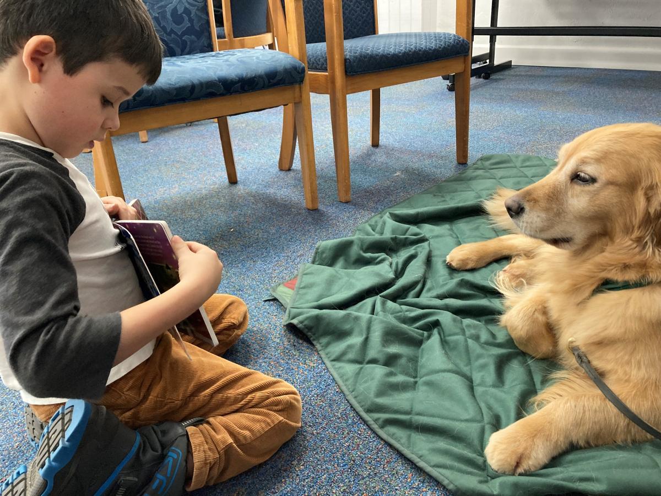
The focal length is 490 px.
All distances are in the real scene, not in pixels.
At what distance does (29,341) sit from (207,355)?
0.48 m

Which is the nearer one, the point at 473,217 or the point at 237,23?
the point at 473,217

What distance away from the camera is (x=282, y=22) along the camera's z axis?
193 centimetres

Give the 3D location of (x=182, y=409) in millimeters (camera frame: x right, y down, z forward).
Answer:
(-274, 299, 909)

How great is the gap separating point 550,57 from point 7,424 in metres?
4.86

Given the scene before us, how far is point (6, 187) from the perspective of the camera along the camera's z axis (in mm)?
574

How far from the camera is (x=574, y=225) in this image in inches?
39.4

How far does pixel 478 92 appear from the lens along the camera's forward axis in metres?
3.74

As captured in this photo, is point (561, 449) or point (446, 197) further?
point (446, 197)

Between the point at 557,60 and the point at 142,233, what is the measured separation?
4651 millimetres

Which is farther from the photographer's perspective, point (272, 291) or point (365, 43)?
point (365, 43)

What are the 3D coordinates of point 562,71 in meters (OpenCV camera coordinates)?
(2.01, -1.53, 4.27)

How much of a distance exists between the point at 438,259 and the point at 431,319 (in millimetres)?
344

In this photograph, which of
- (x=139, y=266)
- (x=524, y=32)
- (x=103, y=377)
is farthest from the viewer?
(x=524, y=32)

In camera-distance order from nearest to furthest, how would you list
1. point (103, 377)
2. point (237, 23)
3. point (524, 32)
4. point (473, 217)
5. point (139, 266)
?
point (103, 377), point (139, 266), point (473, 217), point (237, 23), point (524, 32)

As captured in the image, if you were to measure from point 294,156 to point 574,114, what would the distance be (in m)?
1.74

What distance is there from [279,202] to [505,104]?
2.03m

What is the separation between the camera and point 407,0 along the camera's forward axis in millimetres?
4699

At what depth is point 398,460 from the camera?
0.90 meters

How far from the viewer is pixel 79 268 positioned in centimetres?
77

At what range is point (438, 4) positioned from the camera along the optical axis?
4.77 m

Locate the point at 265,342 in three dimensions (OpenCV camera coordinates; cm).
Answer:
(-16, 24, 124)

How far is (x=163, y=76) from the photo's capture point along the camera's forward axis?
4.86 ft
